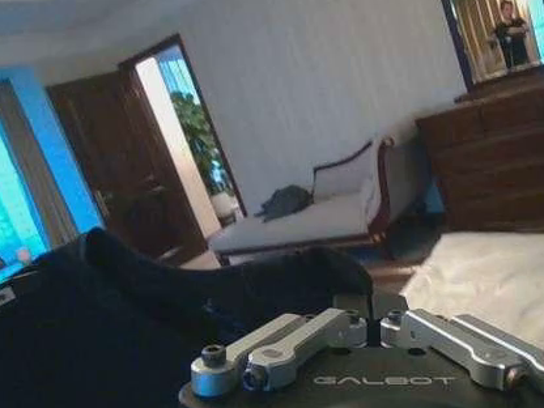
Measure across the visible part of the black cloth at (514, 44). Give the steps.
True span ~ 25.8 cm
Edges: (509, 23), (520, 64)
Span in the image = sqrt((520 - 509)**2 + (64 - 23)**2) = 42 px
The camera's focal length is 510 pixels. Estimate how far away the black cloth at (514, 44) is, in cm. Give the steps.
Distance = focal length * true span / span in the image = 510 * 25.8 / 42 = 313.3 cm
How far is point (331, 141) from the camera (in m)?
4.00
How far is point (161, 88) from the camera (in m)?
5.06
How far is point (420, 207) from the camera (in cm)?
375.5
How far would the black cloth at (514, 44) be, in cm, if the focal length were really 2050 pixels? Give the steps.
Distance = focal length * true span / span in the image = 2050 * 25.8 / 42 = 1259.3 cm
